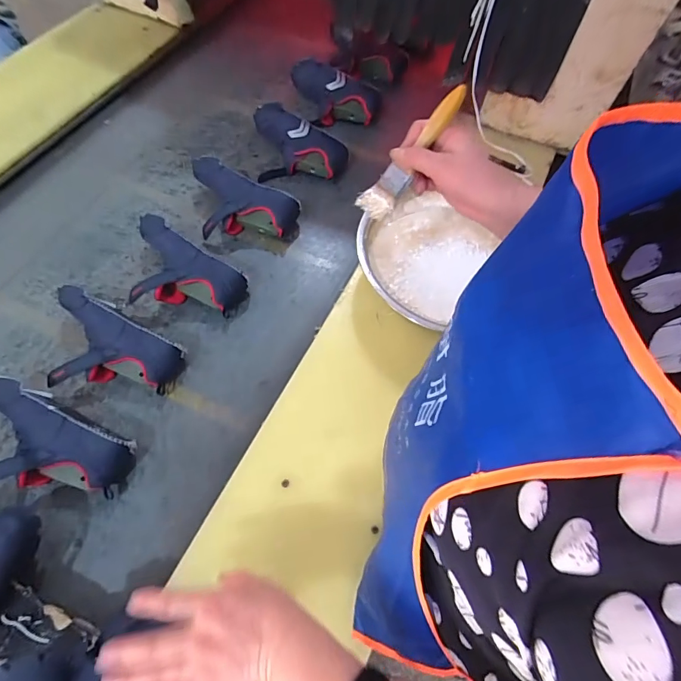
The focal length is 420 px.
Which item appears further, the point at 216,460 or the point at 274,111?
the point at 274,111

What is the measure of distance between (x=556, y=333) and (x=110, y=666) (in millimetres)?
457

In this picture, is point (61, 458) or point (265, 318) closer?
point (61, 458)

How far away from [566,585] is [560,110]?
1026 mm

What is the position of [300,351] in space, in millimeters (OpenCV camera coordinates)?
(-74, 20, 773)

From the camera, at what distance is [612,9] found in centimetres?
74.8

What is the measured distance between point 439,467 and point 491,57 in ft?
3.134

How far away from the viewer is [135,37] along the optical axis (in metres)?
1.216

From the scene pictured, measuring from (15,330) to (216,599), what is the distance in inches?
26.03

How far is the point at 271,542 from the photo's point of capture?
56.8cm

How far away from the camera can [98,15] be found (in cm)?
117.8

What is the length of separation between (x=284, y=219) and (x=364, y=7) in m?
0.507

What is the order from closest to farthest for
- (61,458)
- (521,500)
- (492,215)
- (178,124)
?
(521,500) → (492,215) → (61,458) → (178,124)

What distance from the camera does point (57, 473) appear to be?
0.610 metres

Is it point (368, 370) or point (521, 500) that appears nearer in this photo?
point (521, 500)

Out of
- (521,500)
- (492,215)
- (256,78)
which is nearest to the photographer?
(521,500)

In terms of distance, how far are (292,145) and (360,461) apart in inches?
28.57

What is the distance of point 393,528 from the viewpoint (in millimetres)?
393

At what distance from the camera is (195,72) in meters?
1.191

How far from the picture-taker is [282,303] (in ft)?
2.678

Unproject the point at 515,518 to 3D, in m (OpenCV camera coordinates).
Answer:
(0.079, 0.081, 0.191)

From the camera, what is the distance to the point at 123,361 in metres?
0.690

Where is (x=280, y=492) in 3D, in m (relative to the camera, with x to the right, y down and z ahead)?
(-0.086, 0.219, 0.605)
